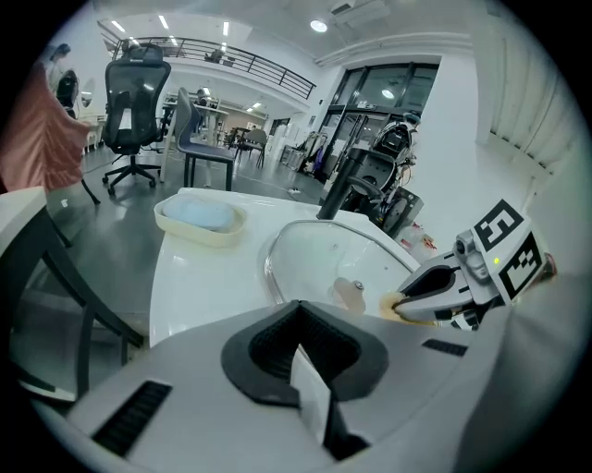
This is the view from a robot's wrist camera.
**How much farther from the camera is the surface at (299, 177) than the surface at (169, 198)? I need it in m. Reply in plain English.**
3.20 meters behind.

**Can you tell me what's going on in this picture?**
A gripper is held close to a small white sink and counter in a large indoor workspace with chairs, a railed upper level and a second gripper bearing black-and-white markers on the right.

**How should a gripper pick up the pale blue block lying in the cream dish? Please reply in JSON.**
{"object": "pale blue block", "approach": "from above", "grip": "close gently on opposite sides", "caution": "lift it straight up so the dish isn't dragged along"}

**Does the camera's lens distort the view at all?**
Yes, strong fisheye distortion with dark corners.

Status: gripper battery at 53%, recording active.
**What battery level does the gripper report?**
The gripper's battery is at 53%.

